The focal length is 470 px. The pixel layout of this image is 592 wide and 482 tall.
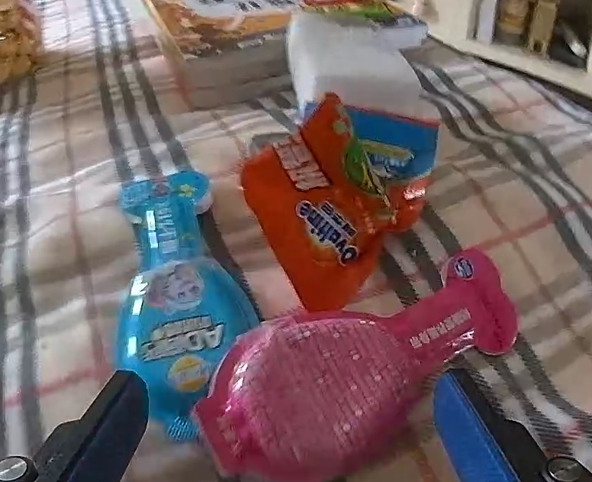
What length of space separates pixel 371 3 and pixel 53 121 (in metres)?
0.226

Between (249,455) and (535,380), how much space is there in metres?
0.093

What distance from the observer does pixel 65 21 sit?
37.2 cm

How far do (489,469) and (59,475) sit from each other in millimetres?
79

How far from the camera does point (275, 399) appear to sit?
11.2 cm

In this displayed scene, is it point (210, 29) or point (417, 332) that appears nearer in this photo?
point (417, 332)

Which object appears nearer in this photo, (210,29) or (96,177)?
(96,177)

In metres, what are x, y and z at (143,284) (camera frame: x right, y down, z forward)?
(-0.048, 0.014, 0.143)

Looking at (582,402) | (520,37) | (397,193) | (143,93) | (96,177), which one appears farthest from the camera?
(520,37)

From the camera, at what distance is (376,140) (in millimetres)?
170

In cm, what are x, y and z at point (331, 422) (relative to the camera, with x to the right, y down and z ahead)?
(0.9, 4.5, 11.2)

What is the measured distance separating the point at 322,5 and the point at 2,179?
0.229 meters

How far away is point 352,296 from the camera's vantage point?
148 millimetres

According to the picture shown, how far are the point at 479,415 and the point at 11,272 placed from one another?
170mm

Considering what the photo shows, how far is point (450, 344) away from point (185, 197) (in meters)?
0.108

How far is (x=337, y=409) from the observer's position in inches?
4.46

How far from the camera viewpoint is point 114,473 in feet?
0.277

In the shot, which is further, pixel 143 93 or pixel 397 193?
pixel 143 93

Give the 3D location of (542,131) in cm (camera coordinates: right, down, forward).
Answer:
(12.8, -5.7, 21.7)

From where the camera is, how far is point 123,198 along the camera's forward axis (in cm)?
17.7

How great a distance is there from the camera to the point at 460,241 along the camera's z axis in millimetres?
170

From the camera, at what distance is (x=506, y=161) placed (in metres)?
0.198

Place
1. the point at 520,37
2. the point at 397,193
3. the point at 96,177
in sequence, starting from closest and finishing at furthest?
1. the point at 397,193
2. the point at 96,177
3. the point at 520,37
